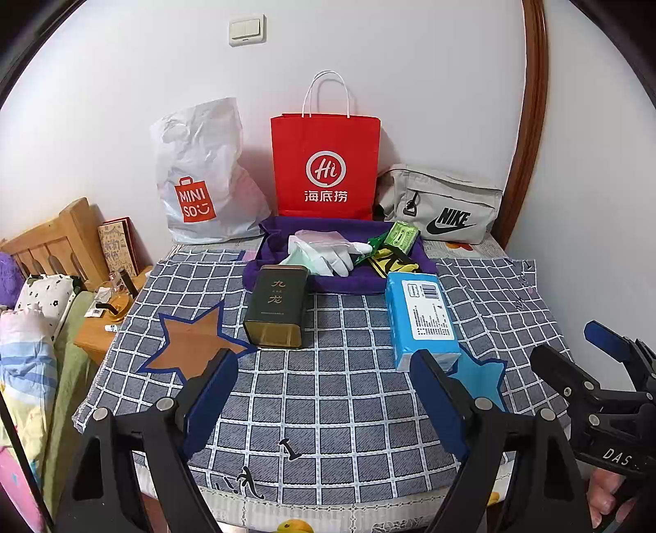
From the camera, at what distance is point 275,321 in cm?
32.3

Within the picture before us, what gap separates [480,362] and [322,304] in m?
0.285

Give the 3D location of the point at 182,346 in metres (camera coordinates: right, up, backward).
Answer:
(-0.226, -0.098, -0.349)

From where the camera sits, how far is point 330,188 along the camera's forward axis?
535 mm

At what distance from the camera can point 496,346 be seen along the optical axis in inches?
13.86

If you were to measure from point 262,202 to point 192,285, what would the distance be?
0.247 meters

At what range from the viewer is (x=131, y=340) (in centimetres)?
33.5

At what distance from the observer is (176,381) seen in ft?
0.999

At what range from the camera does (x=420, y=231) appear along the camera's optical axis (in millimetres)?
541

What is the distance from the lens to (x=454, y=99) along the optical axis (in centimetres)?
47.0

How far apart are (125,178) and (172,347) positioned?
0.624m

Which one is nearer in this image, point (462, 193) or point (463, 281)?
point (463, 281)

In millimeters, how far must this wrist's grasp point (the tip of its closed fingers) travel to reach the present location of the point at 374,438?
215

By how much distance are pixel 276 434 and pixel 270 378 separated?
81 mm

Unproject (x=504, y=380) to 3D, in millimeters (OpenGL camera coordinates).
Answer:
(287, -152, -305)

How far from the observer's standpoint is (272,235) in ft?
1.659

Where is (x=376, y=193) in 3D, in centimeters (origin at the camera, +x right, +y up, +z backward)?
(13.3, 23.4, -60.4)

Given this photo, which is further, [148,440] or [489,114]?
[489,114]

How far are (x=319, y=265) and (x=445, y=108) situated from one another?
54.8 cm

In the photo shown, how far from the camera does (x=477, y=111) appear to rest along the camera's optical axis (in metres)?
0.483

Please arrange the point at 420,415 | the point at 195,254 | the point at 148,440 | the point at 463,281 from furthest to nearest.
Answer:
the point at 195,254, the point at 463,281, the point at 420,415, the point at 148,440

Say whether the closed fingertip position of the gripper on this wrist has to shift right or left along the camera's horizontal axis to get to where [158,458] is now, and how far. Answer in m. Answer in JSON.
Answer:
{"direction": "left", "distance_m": 0.046}

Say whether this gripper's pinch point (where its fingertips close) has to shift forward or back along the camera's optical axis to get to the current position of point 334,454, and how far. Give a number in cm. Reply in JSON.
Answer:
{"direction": "forward", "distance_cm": 12.1}

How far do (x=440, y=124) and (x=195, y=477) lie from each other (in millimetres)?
869

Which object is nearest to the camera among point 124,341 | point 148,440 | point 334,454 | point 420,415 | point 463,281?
point 148,440

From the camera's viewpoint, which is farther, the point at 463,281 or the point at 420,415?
the point at 463,281

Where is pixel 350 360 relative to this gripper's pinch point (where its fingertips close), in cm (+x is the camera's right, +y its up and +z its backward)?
(3.9, -7.4, -22.2)
